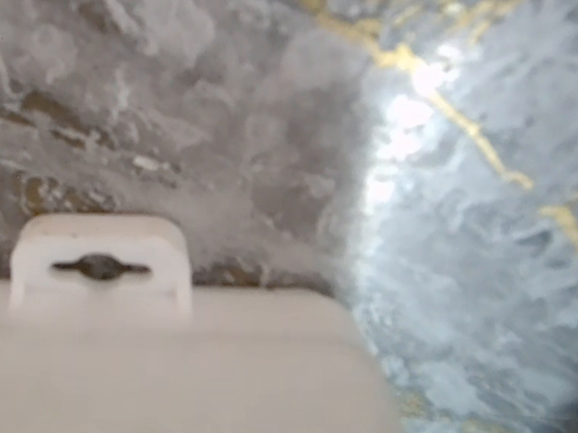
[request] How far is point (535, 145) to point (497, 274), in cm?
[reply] Straight line: 2.1cm.
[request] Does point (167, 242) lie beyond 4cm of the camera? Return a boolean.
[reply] True
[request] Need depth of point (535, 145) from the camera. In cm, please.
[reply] About 7.8cm.
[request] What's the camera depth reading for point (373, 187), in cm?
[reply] About 7.7cm.
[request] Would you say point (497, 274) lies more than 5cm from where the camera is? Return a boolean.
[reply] True
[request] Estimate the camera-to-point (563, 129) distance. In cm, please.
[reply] Its depth is about 7.7cm.
